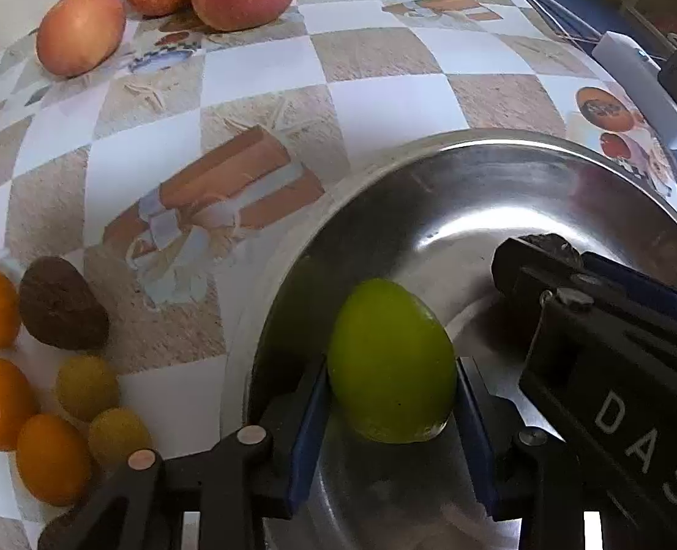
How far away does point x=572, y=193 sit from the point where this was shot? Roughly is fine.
About 14cm.

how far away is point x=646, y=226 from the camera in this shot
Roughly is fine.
About 13cm.

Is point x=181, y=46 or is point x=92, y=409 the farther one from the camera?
Point x=181, y=46.

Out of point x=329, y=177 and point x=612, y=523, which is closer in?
Point x=612, y=523.

